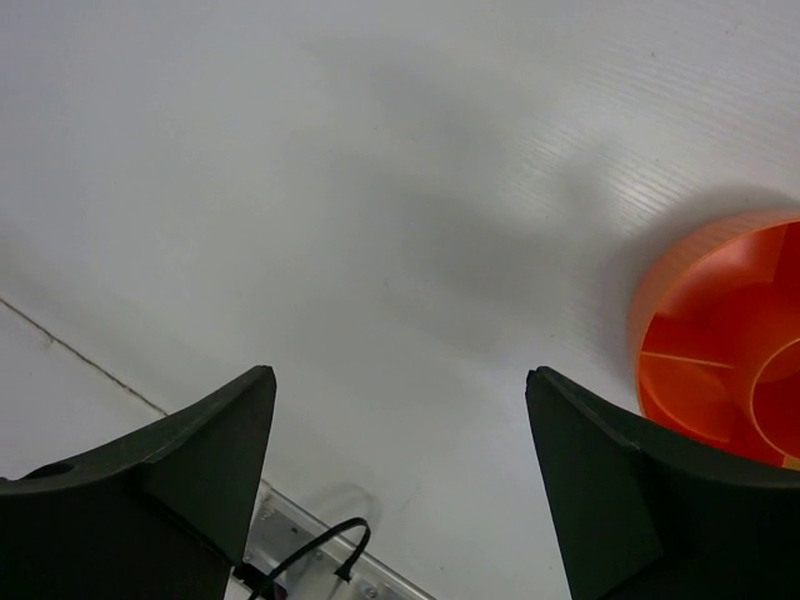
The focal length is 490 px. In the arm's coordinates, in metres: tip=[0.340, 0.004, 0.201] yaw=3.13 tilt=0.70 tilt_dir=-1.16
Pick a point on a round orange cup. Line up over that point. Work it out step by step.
Round orange cup: at (715, 306)
Going straight down, the gripper lands at: (504, 270)
Gap right in the picture ≈ 0.130 m
Gap up in the picture ≈ -0.013 m
Picture right, in the arm's axes = (cos(yaw), sin(yaw)) = (cos(3.13), sin(3.13)) = (-1.000, 0.012)
Picture up, in the arm's axes = (-sin(yaw), cos(yaw)) = (-0.012, -1.000)
Move = gap right * picture right + gap up * picture up = 0.130 * (-1.000, 0.012) + (-0.013) * (-0.012, -1.000) = (-0.130, 0.015) m
Goal = tip + move = (0.340, 0.004) + (-0.130, 0.015) = (0.210, 0.019) m
Distance to move = sqrt((-0.130)^2 + 0.015^2) = 0.131 m
Already lined up (within 0.02 m)? 0.131 >= 0.02, so no
